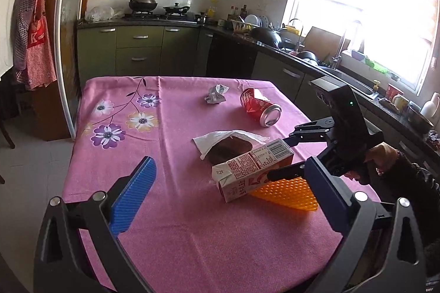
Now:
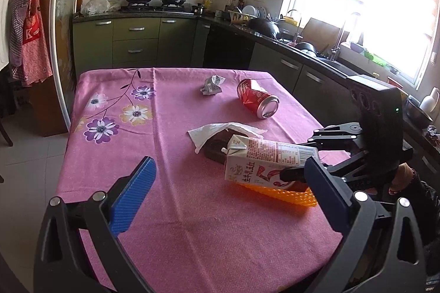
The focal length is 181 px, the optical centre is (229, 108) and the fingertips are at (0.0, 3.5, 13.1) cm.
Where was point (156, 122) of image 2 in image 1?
[162, 129]
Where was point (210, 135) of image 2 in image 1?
[214, 142]
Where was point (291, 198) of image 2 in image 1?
[293, 203]
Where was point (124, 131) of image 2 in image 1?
[130, 137]
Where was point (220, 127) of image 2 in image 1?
[224, 135]
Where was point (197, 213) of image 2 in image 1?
[202, 217]
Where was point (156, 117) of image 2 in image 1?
[162, 124]
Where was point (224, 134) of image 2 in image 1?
[228, 141]
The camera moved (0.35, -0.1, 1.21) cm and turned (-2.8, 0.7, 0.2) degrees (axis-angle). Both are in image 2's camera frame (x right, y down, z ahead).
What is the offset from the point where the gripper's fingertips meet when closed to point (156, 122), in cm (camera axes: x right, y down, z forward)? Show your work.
Match in image 1: (162, 129)
Lens distortion: small
Corrected for the turn = (162, 129) rotated by (2.8, -0.7, -0.2) degrees = (160, 120)
Shift in x = 160 - 156 = 4 px, too small to triangulate
Estimated depth ≈ 33.3 cm
Right of the camera ≈ -14.2 cm
Down from the camera ≈ 2.7 cm
From the fingertips = (right, down, depth) - fingertips = (-14.2, 2.7, 33.3) - (0.0, 3.5, 13.1) = (-14.2, -0.8, 20.2) cm
Between the fingers? no
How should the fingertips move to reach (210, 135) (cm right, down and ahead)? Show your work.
Match in image 1: (214, 142)
Lens distortion: small
Corrected for the turn = (214, 142) rotated by (2.8, -0.7, -0.2) degrees = (212, 133)
Shift in x = 212 - 210 = 2 px, too small to triangulate
Estimated depth ≈ 26.6 cm
Right of the camera = (x - centre x) * depth / focal length = (210 - 229) * 26.6 / 181 = -2.8 cm
Down from the camera = (y - centre y) * depth / focal length = (135 - 108) * 26.6 / 181 = 4.0 cm
From the fingertips = (right, down, depth) - fingertips = (-2.8, 4.0, 26.6) - (0.0, 3.5, 13.1) = (-2.8, 0.5, 13.5) cm
Between the fingers? no
